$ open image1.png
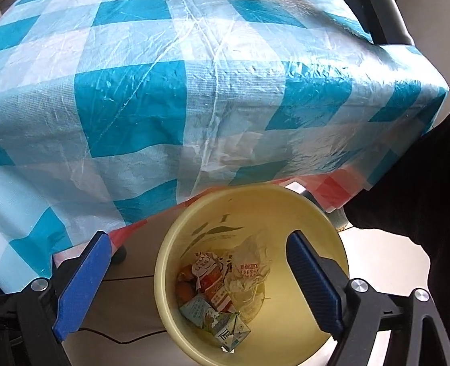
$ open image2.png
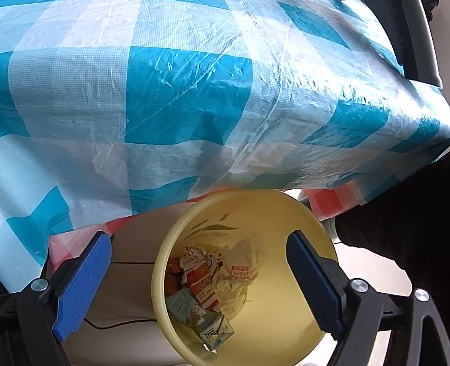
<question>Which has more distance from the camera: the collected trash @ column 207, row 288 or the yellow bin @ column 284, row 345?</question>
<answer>The collected trash</answer>
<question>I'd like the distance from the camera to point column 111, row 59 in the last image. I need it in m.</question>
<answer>~0.082 m</answer>
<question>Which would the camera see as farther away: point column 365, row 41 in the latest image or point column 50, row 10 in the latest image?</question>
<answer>Point column 365, row 41 in the latest image</answer>
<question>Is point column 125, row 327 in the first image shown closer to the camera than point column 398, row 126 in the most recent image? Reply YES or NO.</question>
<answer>NO</answer>
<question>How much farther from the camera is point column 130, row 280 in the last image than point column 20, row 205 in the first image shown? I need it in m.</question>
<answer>0.286 m</answer>
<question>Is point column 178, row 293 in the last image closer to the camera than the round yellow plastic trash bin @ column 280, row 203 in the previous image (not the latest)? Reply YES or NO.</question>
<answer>NO</answer>
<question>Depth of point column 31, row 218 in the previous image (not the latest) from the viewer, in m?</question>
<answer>~0.142 m</answer>
